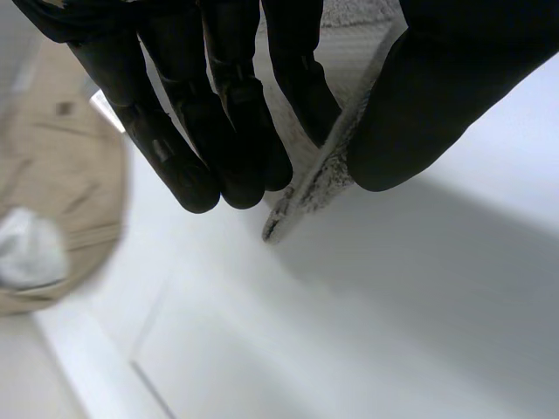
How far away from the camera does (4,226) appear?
1.291 feet

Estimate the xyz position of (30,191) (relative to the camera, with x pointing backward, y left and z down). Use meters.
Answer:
(-0.386, 0.284, -0.024)

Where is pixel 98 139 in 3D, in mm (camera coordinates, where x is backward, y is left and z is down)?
(-355, 190, -76)

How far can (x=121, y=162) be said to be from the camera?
1.107ft

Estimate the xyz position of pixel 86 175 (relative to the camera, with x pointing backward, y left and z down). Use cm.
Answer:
(-35.3, 20.1, -3.8)

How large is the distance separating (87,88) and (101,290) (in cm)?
22.2

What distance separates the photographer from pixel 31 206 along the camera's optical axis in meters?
0.38

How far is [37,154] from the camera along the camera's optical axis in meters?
0.39

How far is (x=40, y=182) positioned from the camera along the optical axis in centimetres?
38.2

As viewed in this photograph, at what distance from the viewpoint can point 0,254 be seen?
39.0 centimetres

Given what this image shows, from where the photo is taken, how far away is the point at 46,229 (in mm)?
366

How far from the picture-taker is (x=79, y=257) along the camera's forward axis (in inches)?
12.40

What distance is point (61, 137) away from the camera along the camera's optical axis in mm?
381
